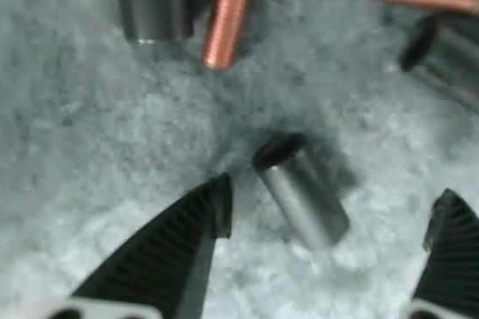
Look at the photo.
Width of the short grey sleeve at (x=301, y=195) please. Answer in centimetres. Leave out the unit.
1.7
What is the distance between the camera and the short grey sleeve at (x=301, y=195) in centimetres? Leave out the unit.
11.5
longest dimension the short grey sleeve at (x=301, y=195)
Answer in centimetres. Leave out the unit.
3.8
